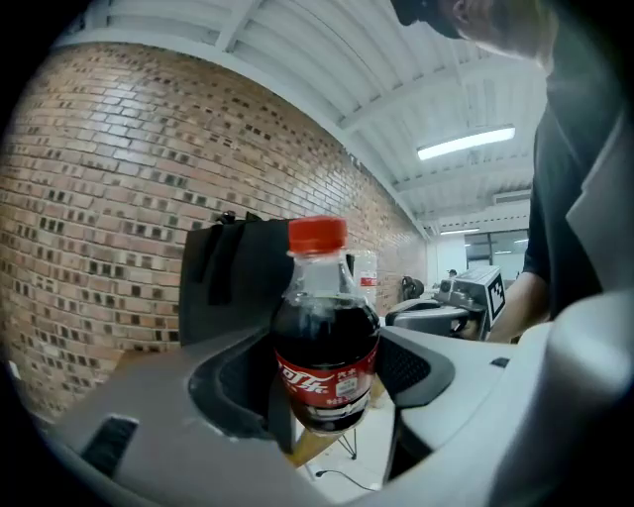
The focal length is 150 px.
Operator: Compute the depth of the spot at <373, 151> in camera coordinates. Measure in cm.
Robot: 179.0 cm
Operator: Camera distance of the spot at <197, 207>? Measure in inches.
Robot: 22.0 in
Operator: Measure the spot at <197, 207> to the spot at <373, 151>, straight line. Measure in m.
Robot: 2.180 m
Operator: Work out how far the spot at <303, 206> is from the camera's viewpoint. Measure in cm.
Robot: 99.0 cm
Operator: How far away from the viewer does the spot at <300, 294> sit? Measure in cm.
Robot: 9.7 cm
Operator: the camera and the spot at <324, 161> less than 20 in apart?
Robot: No
